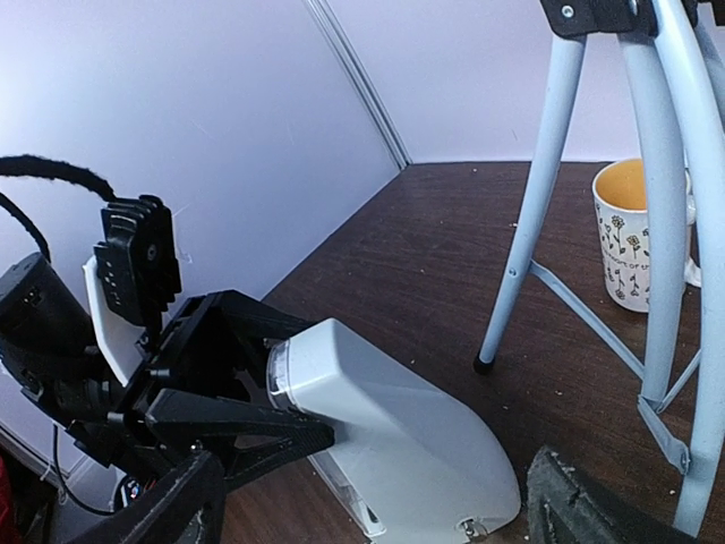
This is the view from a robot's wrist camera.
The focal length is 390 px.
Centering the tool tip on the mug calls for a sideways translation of 0.224 m to the right.
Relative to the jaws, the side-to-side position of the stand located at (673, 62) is 0.082 m to the right.
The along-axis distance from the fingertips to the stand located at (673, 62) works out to 0.026 m.
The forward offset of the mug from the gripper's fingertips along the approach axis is 0.237 m.
